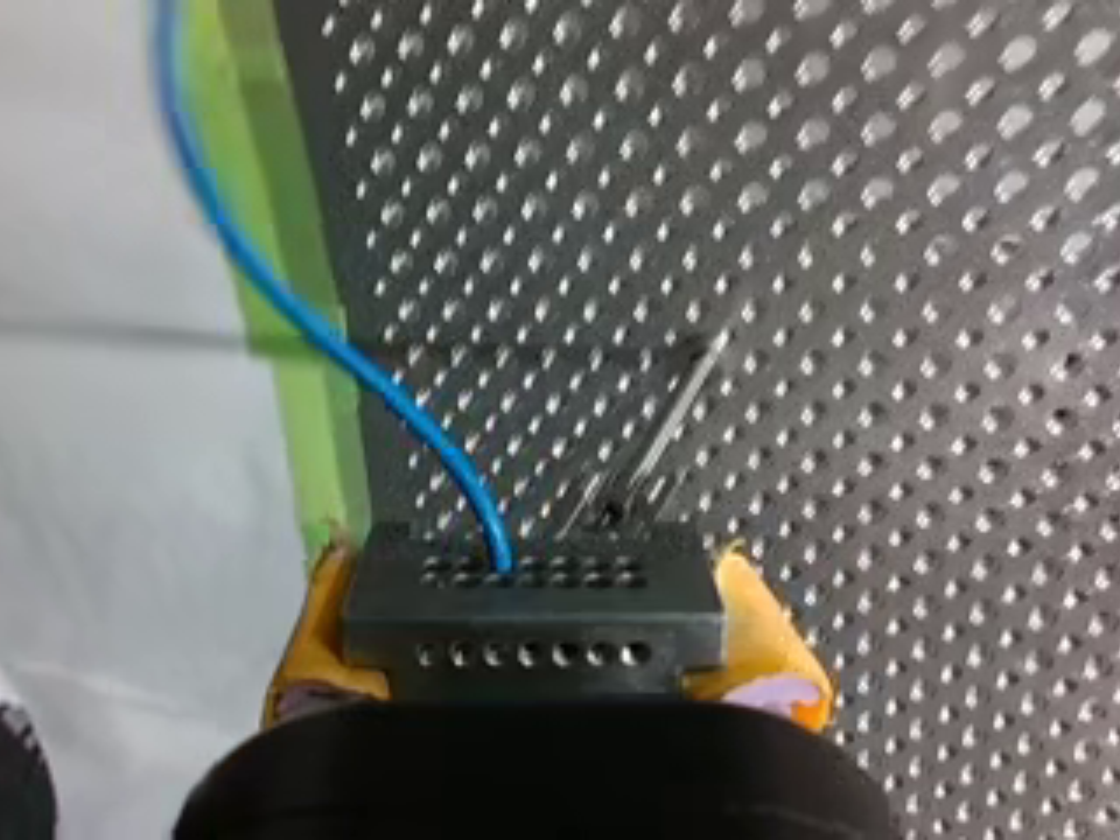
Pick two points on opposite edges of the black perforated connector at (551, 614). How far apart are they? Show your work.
True size: about 4.0 cm
Opposite edges: (344, 614), (722, 614)
Apparent size = 722 - 344 = 378 px
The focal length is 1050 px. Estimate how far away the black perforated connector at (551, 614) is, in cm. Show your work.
Depth = focal length * true size / apparent size = 1050 * 4.0 / 378 = 11.1 cm
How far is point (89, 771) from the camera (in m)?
0.694
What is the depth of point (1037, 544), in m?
0.379
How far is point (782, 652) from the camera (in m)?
0.114
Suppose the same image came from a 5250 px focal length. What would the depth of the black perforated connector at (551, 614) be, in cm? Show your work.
Depth = focal length * true size / apparent size = 5250 * 4.0 / 378 = 55.6 cm
